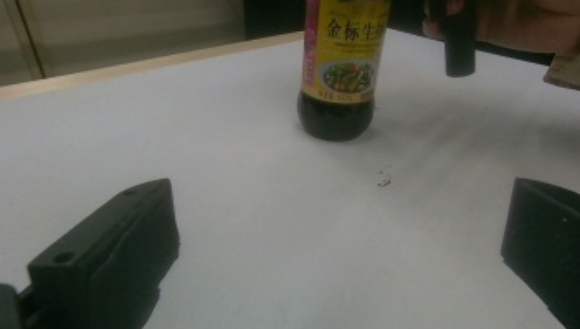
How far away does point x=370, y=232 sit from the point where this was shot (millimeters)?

209

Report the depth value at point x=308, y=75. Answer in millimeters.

277

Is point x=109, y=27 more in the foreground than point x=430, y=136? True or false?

False

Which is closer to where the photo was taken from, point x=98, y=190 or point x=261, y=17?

point x=98, y=190

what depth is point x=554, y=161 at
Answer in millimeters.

288

